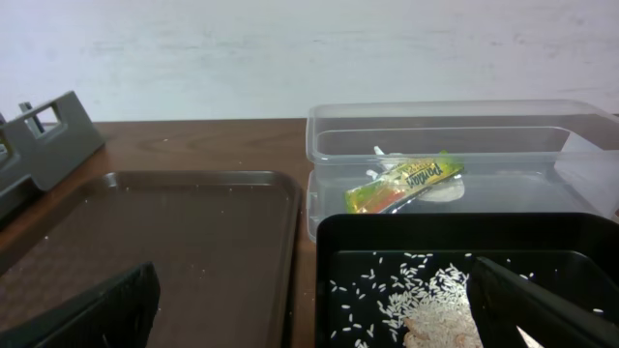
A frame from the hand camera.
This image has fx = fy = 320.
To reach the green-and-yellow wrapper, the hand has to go right.
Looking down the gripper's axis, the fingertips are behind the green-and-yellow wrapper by 24.4 cm.
